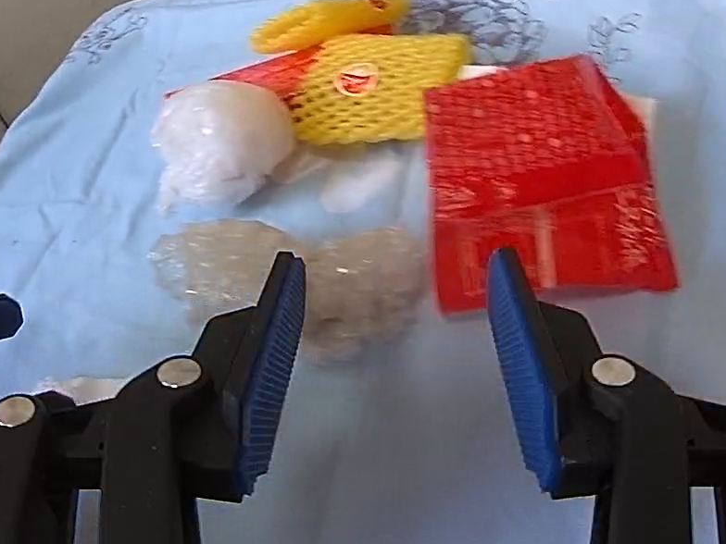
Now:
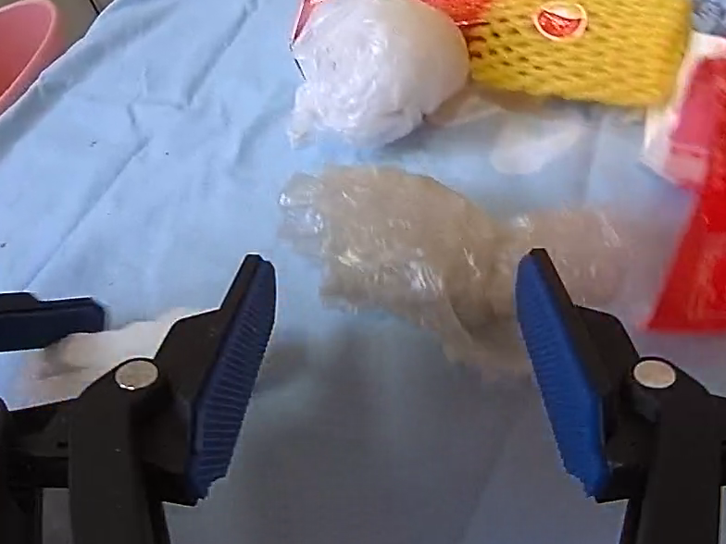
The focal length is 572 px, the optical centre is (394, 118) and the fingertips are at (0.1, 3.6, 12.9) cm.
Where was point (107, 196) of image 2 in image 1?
[31, 285]
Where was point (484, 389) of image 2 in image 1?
[326, 381]
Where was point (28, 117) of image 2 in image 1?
out of view
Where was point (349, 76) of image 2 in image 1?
[193, 154]
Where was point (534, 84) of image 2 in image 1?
[343, 135]
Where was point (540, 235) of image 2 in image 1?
[343, 251]
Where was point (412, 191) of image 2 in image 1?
[244, 233]
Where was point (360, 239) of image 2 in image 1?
[205, 274]
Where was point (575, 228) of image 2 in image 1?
[370, 242]
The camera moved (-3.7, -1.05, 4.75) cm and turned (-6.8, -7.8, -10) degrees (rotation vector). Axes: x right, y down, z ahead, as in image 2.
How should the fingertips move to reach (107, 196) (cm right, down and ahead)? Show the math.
In image 1: (31, 285)
Lens distortion: too large to triangulate
Estimated depth ≈ 23.5 cm
Right of the camera ≈ -13.0 cm
Down from the camera ≈ 3.6 cm
Offset = (right, down, depth) - fingertips = (-13.0, 3.6, 23.5) - (0.1, 3.6, 12.9) = (-13.1, 0.0, 10.6) cm
Is that point where the fingertips would close? no
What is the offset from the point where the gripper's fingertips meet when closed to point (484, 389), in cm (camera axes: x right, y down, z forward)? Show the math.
In image 1: (326, 381)
Lens distortion: too large to triangulate
Estimated depth ≈ 15.0 cm
Right of the camera ≈ 2.6 cm
Down from the camera ≈ 7.8 cm
Offset = (right, down, depth) - fingertips = (2.6, 7.8, 15.0) - (0.1, 3.6, 12.9) = (2.5, 4.2, 2.1) cm
Is that point where the fingertips would close? no
